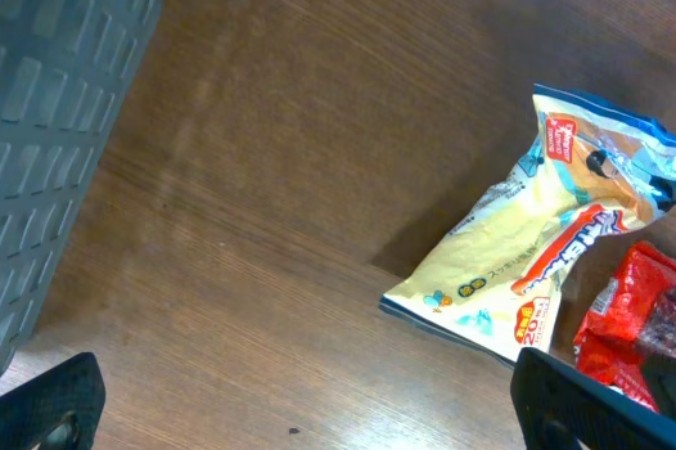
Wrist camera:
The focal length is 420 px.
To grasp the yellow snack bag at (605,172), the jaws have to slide right.
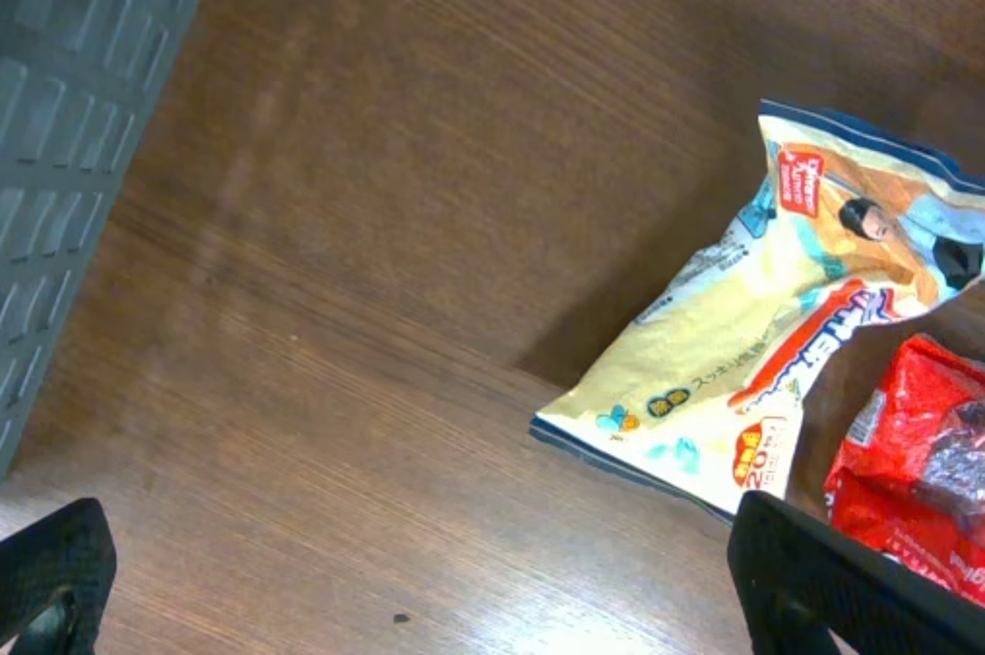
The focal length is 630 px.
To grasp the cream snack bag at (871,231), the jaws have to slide right.
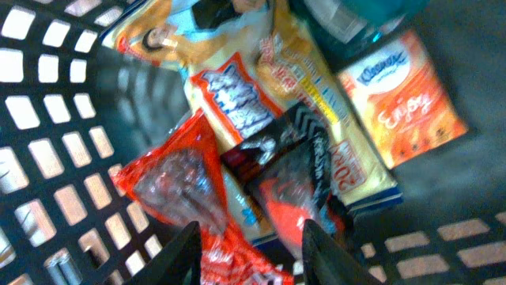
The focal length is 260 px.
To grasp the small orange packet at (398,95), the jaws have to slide right.
